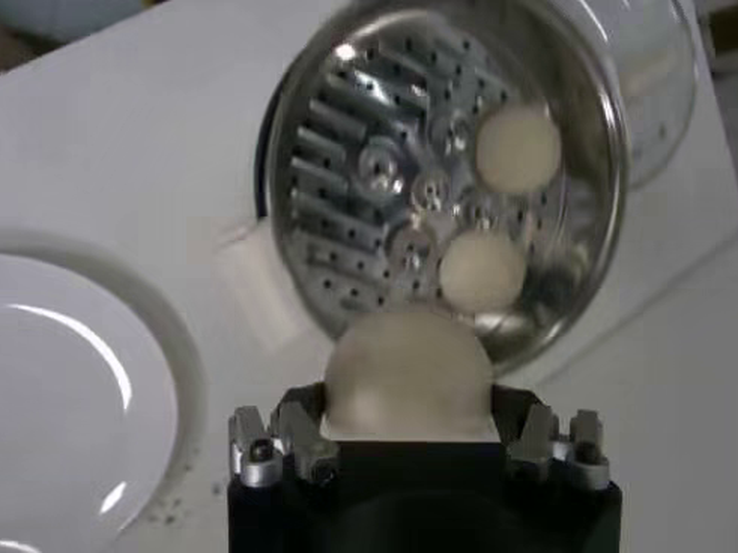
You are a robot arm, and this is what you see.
estimated depth of the steel pot near (582, 104): 41.4 centimeters
Euclidean the steel pot near (582, 104)–the spot at pixel (71, 490): 60.8 centimeters
the spot at pixel (701, 167) depth from viewpoint: 71.2 centimeters
viewer distance to the spot at pixel (714, 229): 74.0 centimeters
Euclidean the spot at pixel (714, 229)–the spot at pixel (365, 172): 63.4 centimeters
